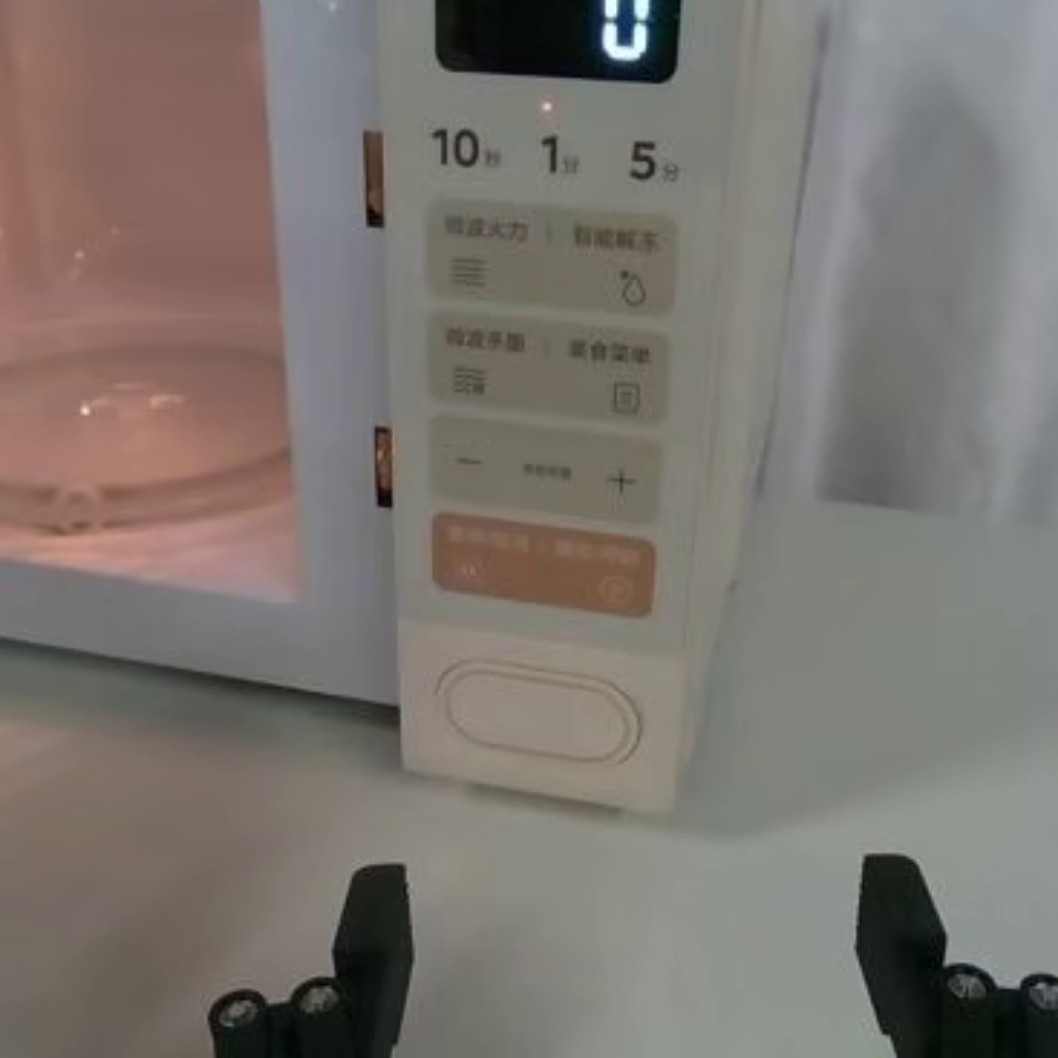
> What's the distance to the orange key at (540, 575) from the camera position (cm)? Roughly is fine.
approximately 30 centimetres
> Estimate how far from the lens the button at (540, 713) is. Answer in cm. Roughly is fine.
approximately 31 centimetres
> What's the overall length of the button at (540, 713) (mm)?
approximately 56 millimetres
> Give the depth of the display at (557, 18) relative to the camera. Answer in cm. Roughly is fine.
approximately 24 centimetres
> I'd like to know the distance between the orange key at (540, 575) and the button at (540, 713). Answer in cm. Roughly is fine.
approximately 4 centimetres
